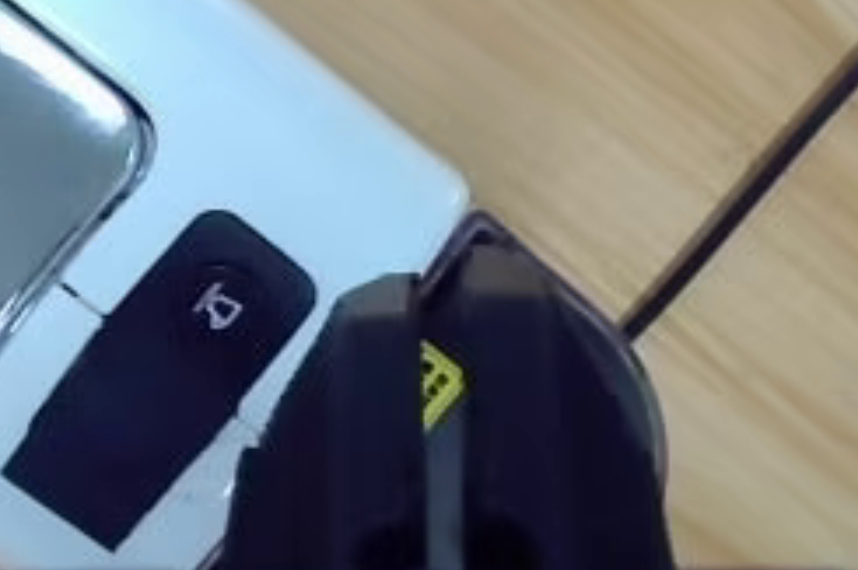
Q1. Estimate the black button @ (169, 361)'s real width, not how big it looks in the image.
A1. 0.8 inches

Q2. How long is the black button @ (169, 361) from one end to the other?
A2. 1.9 inches

